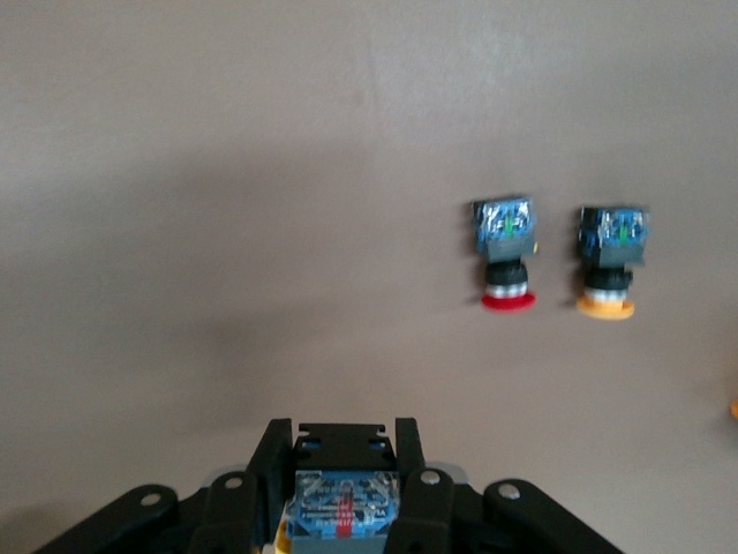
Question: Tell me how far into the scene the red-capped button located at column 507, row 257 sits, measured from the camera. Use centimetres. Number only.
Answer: 29.8

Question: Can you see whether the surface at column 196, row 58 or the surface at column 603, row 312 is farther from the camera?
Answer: surface at column 603, row 312

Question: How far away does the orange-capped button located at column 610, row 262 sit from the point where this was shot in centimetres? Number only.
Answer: 30.4

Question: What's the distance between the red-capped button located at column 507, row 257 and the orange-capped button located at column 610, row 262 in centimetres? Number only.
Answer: 7.3

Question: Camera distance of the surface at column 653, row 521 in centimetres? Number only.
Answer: 42.8

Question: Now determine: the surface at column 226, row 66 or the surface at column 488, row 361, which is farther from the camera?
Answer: surface at column 488, row 361

